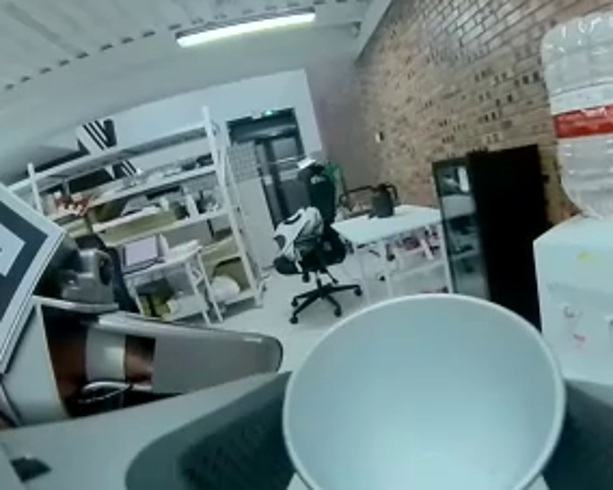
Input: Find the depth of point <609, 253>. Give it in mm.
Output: 422mm
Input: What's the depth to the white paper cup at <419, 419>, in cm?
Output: 9.4cm
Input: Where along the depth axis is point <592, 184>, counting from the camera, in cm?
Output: 47.1cm
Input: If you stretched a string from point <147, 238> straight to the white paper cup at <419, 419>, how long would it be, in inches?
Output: 127.1in
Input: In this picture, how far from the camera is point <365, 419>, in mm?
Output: 96mm
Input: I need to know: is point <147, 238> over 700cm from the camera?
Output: No
